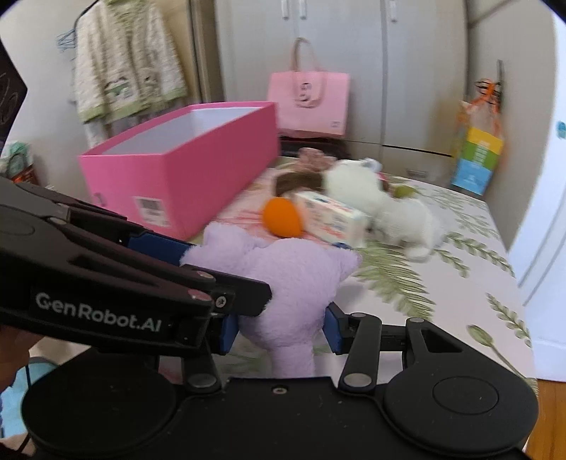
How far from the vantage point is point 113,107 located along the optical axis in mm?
857

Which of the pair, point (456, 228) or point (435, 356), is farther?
point (456, 228)

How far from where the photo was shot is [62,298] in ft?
0.141

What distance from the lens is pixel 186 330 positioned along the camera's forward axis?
0.223ft

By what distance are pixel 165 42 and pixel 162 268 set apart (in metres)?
1.371

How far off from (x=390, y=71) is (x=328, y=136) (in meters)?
0.386

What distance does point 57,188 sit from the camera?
1.156 metres

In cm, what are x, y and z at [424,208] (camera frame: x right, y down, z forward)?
(14.4, -3.6, 23.2)

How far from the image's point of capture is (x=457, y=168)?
601 mm

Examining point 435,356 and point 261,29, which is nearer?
point 435,356

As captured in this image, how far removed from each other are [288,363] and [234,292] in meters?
0.047

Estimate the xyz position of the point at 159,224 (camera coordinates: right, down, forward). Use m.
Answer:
(-0.142, -0.025, 0.291)

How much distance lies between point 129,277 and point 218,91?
136.9 centimetres

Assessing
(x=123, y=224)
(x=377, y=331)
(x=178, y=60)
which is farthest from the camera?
(x=178, y=60)

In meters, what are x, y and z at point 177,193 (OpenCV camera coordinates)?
(-0.107, -0.055, 0.260)

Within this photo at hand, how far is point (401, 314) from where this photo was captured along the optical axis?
20.4 centimetres

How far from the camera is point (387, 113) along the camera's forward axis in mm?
910

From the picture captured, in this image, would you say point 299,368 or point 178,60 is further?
point 178,60

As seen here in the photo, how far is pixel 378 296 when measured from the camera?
221 millimetres

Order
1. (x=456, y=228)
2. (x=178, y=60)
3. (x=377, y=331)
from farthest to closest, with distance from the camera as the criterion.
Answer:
(x=178, y=60)
(x=456, y=228)
(x=377, y=331)

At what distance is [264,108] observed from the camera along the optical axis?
383 millimetres

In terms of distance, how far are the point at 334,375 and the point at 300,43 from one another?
3.646ft

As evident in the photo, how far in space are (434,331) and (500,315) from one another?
19.5 cm
